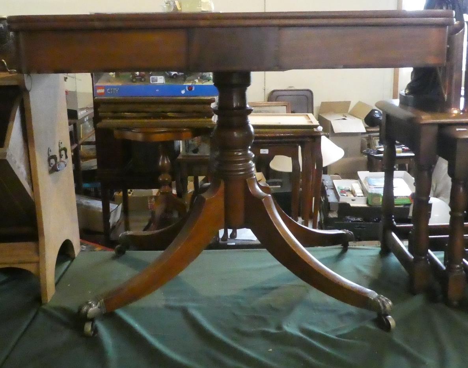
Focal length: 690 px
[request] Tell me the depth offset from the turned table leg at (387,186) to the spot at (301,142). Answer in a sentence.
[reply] The spot at (301,142) is more remote from the camera than the turned table leg at (387,186) by 0.42 metres.
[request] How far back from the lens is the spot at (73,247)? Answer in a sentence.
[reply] From the viewpoint of this photo, the spot at (73,247) is 1.97 metres away.
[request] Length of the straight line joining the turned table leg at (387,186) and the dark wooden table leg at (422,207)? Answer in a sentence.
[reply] The actual distance between the turned table leg at (387,186) and the dark wooden table leg at (422,207) is close to 0.24 metres.
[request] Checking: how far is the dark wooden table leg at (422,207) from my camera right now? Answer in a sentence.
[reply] Seen from the camera, the dark wooden table leg at (422,207) lies at a depth of 1.69 metres.
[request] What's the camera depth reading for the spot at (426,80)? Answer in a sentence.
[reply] From the viewpoint of this photo, the spot at (426,80) is 1.78 metres away.
